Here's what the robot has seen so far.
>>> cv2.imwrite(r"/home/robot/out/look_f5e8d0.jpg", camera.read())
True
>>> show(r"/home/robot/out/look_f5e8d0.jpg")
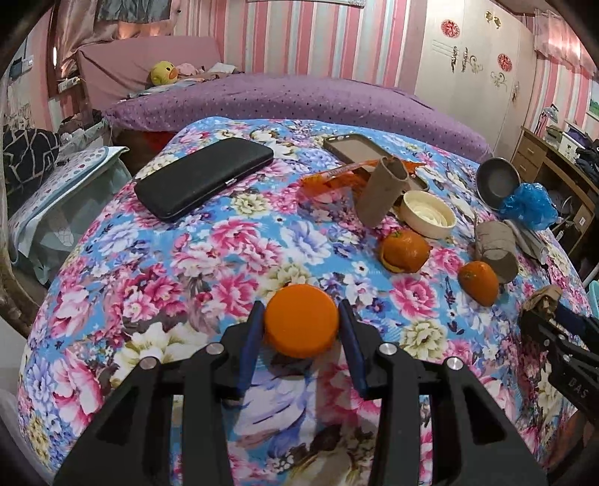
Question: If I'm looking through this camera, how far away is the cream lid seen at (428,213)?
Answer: The camera is 21.2 centimeters from the cream lid seen at (428,213).

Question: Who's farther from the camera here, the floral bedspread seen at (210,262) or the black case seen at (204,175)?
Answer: My answer is the black case.

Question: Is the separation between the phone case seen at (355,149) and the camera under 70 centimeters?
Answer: yes

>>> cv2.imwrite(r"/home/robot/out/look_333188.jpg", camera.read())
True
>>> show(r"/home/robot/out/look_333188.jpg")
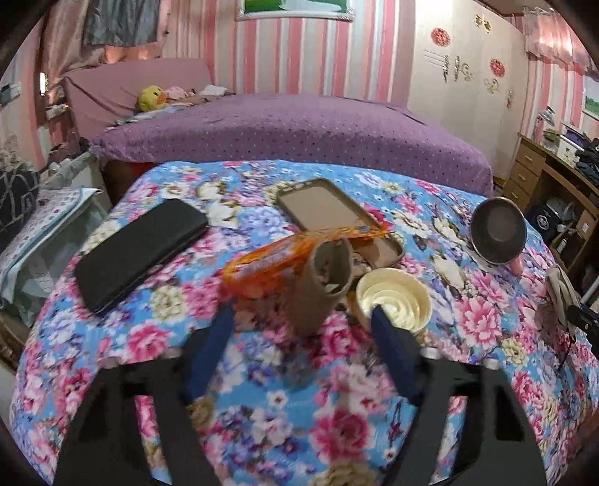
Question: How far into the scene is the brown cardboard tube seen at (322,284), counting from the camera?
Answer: The depth is 11.9 centimeters.

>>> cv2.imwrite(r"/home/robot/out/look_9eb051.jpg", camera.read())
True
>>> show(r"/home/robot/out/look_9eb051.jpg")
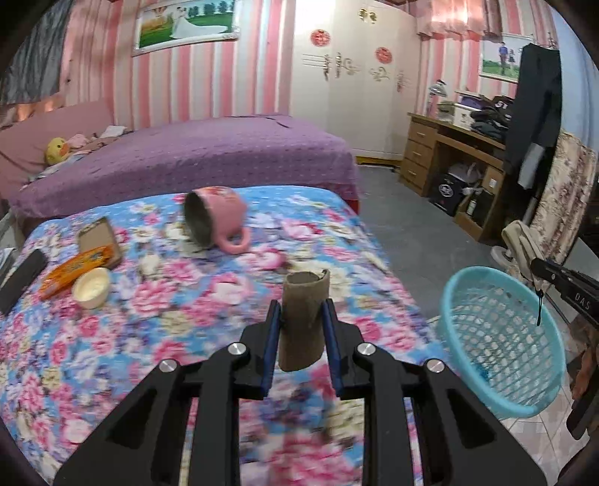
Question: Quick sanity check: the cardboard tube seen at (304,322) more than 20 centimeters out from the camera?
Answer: no

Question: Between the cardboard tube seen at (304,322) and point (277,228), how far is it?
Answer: They're about 22.4 centimeters apart.

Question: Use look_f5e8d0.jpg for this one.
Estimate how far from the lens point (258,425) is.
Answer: The depth is 8.3 centimeters.

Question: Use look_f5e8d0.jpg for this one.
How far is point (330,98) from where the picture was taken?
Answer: Somewhere near 80.3 centimeters.

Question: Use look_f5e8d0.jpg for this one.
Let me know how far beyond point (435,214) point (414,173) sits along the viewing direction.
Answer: Approximately 6.1 centimeters.

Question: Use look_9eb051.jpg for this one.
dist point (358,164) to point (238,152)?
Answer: approx 198.4 centimeters

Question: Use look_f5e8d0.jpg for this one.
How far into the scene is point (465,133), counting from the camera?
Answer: Depth: 76.5 centimeters.

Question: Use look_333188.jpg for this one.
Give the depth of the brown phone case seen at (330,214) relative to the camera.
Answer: Roughly 24.7 centimeters.

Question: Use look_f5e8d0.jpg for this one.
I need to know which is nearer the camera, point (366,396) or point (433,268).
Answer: That's point (366,396).

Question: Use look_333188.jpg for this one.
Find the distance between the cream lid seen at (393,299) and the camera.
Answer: I'd estimate 16.8 centimeters.

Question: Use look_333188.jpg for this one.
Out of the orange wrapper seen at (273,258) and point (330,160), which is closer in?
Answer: Going with the orange wrapper seen at (273,258).

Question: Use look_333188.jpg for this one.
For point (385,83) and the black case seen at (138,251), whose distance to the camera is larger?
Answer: That would be point (385,83).

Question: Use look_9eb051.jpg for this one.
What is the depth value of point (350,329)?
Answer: About 8.9 centimeters.

